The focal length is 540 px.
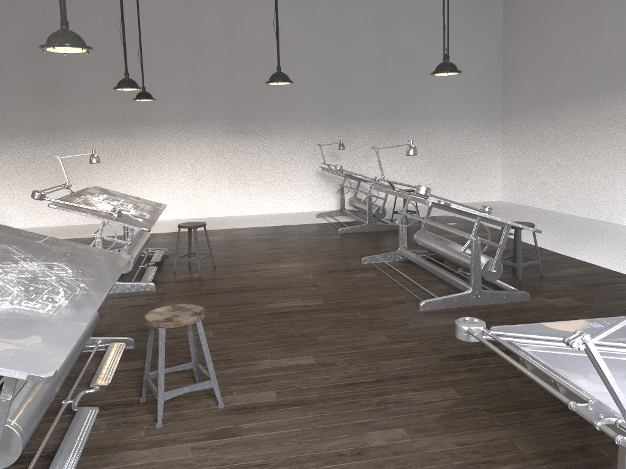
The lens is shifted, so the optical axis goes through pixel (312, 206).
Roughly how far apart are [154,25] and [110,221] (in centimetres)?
591

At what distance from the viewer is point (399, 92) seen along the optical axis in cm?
1072

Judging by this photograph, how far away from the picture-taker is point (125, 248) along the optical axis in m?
5.24

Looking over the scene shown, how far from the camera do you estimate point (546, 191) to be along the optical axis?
9.83 m

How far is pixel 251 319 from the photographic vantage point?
432 centimetres

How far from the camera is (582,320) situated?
72.2 inches

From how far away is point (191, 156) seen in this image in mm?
10105

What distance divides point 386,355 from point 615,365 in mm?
2157

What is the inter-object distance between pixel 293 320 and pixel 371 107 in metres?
7.10

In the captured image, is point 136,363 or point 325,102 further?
point 325,102

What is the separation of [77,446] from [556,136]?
29.9ft

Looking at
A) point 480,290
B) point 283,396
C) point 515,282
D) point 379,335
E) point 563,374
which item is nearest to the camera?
point 563,374

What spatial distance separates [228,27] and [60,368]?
8.32 metres

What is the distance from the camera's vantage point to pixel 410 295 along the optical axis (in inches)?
191

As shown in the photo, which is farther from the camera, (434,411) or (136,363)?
(136,363)

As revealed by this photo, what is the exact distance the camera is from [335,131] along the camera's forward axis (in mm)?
10563

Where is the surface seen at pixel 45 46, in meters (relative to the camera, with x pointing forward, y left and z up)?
(3.24, 1.60, 0.96)

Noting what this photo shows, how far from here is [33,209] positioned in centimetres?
970

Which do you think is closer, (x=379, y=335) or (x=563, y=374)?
(x=563, y=374)

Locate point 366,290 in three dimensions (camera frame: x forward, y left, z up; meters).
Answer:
(5.03, -0.50, -0.79)

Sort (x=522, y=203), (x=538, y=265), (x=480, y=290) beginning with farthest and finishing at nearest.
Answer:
(x=522, y=203), (x=538, y=265), (x=480, y=290)

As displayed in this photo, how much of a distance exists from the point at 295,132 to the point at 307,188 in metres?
1.10

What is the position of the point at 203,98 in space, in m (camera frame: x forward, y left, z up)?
(10.03, 2.03, 1.99)
